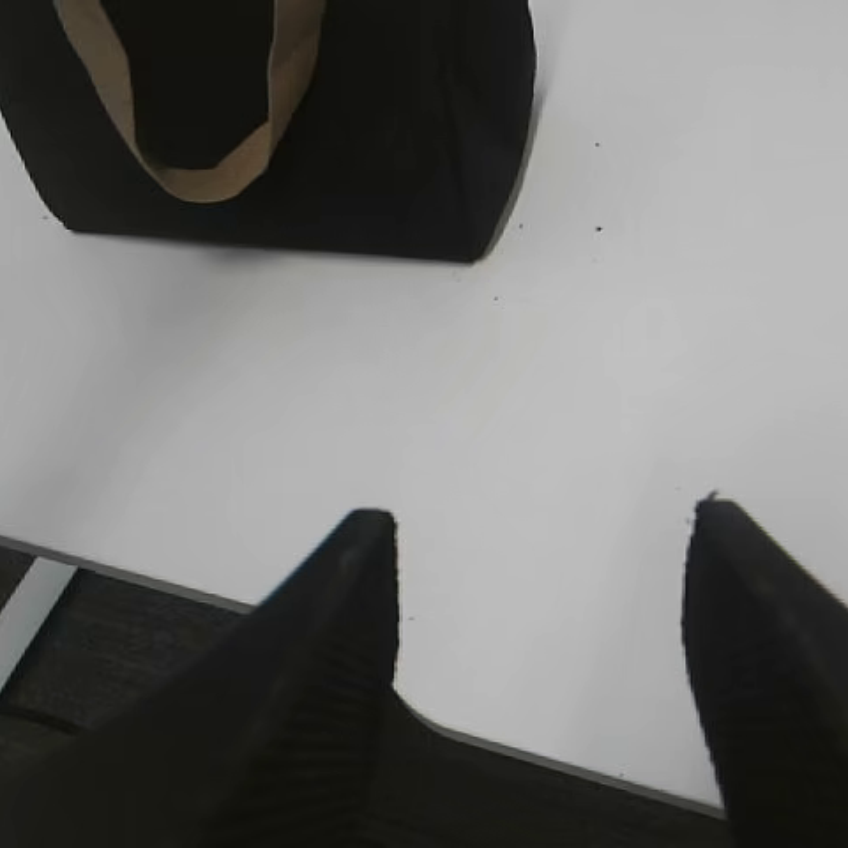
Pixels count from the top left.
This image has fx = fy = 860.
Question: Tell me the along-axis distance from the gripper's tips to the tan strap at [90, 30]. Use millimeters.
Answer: Around 355 millimeters.

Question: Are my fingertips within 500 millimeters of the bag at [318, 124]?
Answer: Yes.

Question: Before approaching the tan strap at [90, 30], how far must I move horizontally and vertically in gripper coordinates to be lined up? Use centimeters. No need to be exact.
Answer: 21 centimeters left, then 6 centimeters up.

